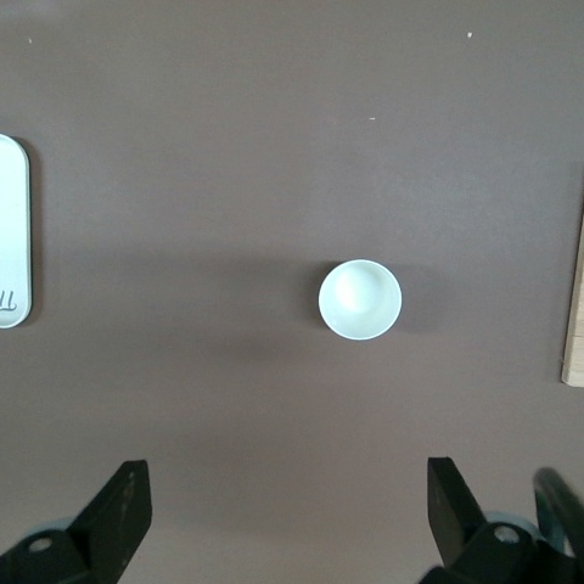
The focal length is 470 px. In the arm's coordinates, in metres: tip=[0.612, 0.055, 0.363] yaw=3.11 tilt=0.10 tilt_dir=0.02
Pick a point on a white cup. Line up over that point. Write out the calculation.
White cup: at (360, 298)
Where the gripper would land: (334, 317)
Offset right in the image ≈ 0.026 m
Offset up in the image ≈ 0.011 m
Image right, in the arm's axes = (cos(yaw), sin(yaw)) = (cos(3.11), sin(3.11)) = (-1.000, 0.032)
Image up, in the arm's axes = (-sin(yaw), cos(yaw)) = (-0.032, -1.000)
Move = offset right × image right + offset up × image up = 0.026 × (-1.000, 0.032) + 0.011 × (-0.032, -1.000) = (-0.026, -0.010) m
Target = tip + move = (0.612, 0.055) + (-0.026, -0.010) = (0.586, 0.045) m
Length of the move = √((-0.026)² + (-0.010)²) = 0.028 m
Lined up already (within 0.02 m)? 0.028 ≥ 0.02, so no
